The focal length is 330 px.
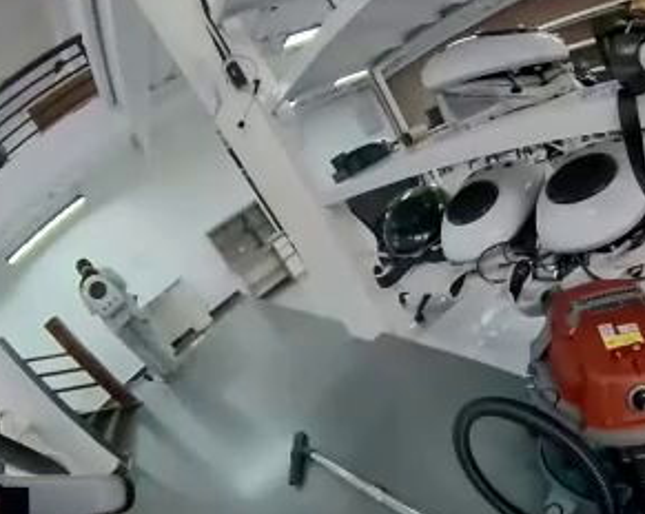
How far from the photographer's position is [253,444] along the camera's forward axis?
4.837 ft

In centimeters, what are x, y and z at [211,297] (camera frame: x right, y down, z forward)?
(-163.7, 55.0, 494.7)

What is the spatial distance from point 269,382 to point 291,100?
1.527 meters

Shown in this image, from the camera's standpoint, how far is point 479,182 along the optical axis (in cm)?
105.8

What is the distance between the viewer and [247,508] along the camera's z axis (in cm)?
108.2

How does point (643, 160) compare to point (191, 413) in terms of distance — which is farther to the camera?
point (191, 413)

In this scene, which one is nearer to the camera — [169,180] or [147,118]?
[147,118]

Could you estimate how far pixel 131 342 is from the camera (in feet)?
11.457

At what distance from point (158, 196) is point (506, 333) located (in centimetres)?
484.5

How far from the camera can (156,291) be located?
459.9 centimetres

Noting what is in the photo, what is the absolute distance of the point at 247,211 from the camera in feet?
17.649

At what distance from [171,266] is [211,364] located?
2215mm

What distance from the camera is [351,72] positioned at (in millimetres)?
1562

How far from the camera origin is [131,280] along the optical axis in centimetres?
447.6

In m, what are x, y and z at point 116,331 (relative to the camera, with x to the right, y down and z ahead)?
(-2.261, 0.677, 3.411)

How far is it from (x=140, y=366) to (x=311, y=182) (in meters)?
4.079

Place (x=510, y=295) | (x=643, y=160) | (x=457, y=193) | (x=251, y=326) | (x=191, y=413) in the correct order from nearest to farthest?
(x=643, y=160) → (x=510, y=295) → (x=457, y=193) → (x=191, y=413) → (x=251, y=326)

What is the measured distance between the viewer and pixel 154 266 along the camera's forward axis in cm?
465.4

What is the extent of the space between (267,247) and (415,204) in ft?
13.614

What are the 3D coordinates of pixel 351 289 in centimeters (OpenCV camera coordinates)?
(14.0, 15.5, 167.2)

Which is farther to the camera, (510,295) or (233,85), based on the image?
(233,85)

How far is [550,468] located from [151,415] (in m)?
3.279

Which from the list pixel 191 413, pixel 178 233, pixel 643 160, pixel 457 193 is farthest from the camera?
pixel 178 233
